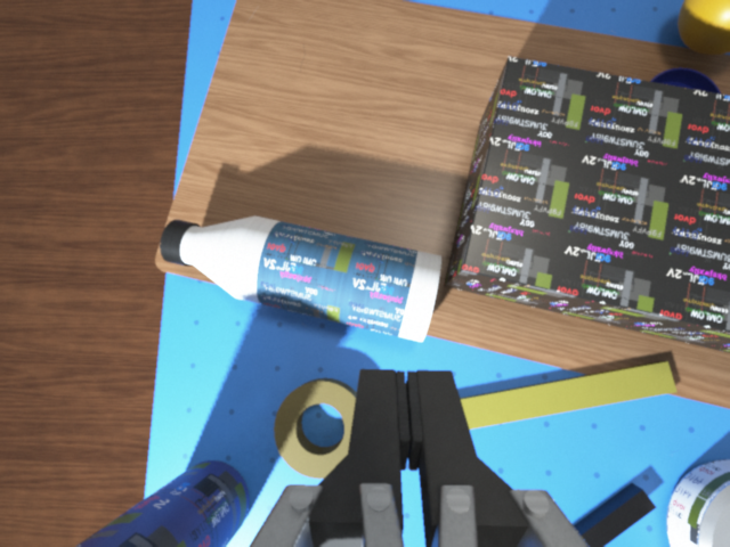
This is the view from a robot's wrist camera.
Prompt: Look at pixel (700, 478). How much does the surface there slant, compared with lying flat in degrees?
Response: 90°

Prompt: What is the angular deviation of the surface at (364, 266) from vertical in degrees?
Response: 75°

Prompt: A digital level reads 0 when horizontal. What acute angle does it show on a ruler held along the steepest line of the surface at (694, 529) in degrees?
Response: 89°

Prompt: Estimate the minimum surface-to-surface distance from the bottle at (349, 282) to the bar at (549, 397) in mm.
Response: 46 millimeters

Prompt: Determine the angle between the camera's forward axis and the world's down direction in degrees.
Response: 9°

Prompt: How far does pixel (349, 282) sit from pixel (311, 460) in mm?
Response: 120 millimeters

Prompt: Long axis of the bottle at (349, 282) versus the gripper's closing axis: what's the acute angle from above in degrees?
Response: 12°

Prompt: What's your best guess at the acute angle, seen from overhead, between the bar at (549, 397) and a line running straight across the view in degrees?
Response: 11°

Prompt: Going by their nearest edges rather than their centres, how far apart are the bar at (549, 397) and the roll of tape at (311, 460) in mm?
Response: 22 millimeters

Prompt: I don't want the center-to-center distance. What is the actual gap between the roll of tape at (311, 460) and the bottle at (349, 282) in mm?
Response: 40 millimeters

